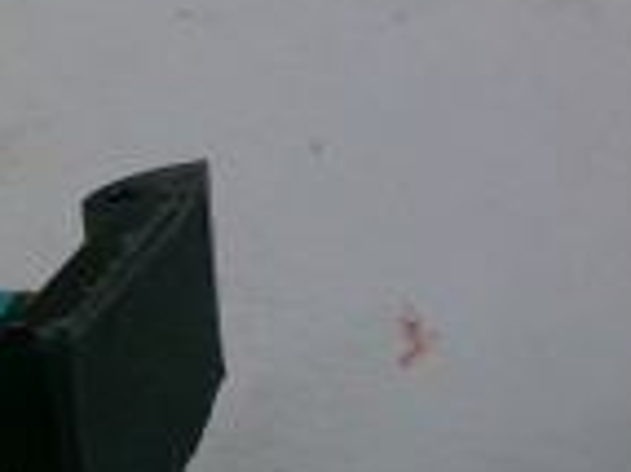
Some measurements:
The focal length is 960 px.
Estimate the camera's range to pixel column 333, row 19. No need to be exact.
24 centimeters
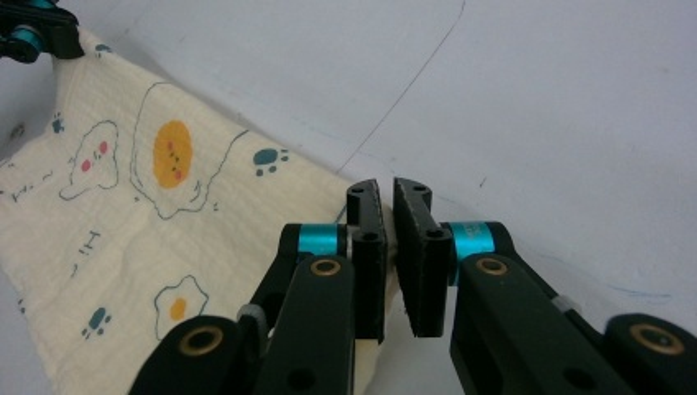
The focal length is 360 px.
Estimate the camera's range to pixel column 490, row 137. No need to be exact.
14 centimeters
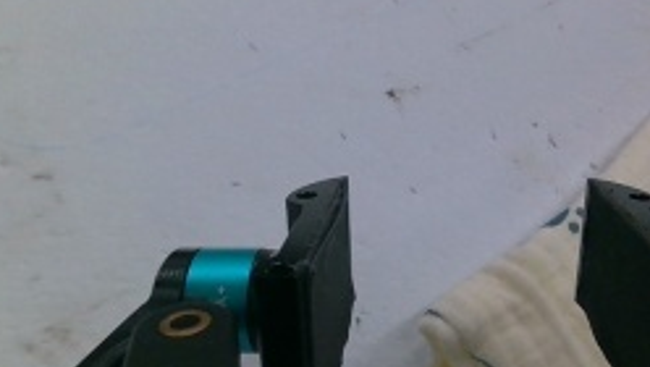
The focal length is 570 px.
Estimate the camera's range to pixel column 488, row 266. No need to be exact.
15 centimeters
